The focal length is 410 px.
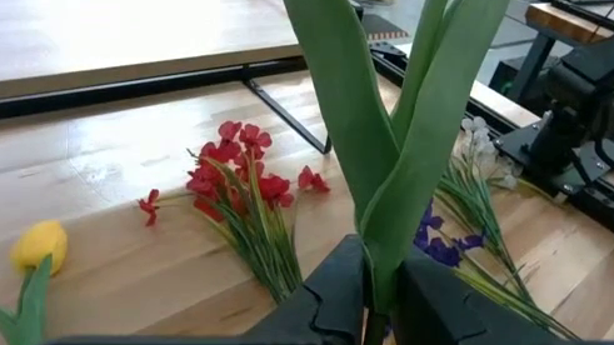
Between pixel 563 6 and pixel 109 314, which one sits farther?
pixel 563 6

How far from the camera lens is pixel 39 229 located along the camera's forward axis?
0.328 meters

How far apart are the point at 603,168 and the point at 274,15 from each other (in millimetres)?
477

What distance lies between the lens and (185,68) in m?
0.334

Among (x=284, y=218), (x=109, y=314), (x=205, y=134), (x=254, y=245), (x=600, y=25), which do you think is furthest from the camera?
(x=600, y=25)

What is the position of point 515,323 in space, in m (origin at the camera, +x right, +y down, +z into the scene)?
(0.032, 0.023, 0.059)

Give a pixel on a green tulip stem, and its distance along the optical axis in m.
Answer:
(422, 146), 0.096 m

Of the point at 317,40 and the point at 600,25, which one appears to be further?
the point at 600,25

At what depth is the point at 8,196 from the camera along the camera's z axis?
38.7 cm

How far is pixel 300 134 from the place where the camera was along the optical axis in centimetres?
53.6

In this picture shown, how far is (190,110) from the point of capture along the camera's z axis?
1.772 ft

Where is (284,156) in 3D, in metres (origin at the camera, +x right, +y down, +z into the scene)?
(-0.026, -0.019, 0.492)

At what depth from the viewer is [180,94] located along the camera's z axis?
0.566 m

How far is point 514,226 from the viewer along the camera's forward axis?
1.471 ft

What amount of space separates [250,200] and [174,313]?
0.386 feet

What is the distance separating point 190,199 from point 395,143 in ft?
1.138

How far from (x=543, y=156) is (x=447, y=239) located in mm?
215

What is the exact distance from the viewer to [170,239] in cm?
37.3
